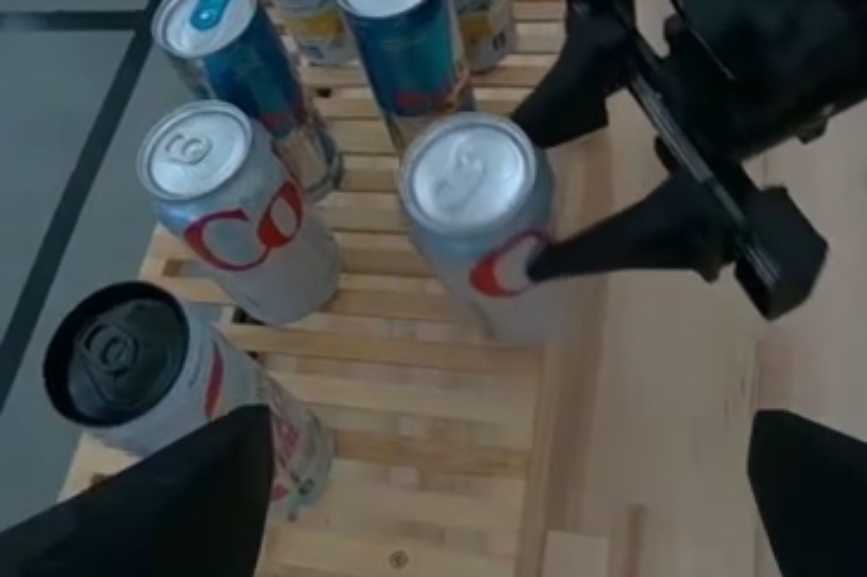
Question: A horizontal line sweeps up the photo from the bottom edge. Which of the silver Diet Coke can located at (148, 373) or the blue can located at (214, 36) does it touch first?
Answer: the silver Diet Coke can

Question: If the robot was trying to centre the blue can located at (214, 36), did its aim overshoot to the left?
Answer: no

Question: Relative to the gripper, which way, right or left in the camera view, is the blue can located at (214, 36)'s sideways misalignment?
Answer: left

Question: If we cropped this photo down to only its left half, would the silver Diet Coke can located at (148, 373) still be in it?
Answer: yes

